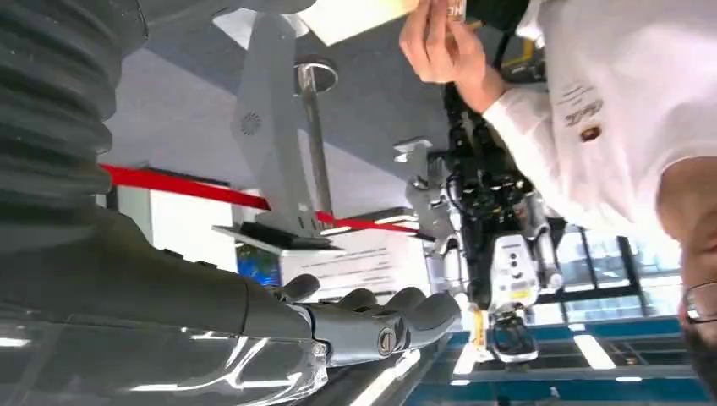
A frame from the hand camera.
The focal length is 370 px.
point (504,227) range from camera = 76 in.
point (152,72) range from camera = 71 in.
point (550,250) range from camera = 77 in.
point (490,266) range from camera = 73 in.
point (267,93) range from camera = 54 in.
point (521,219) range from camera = 76 in.
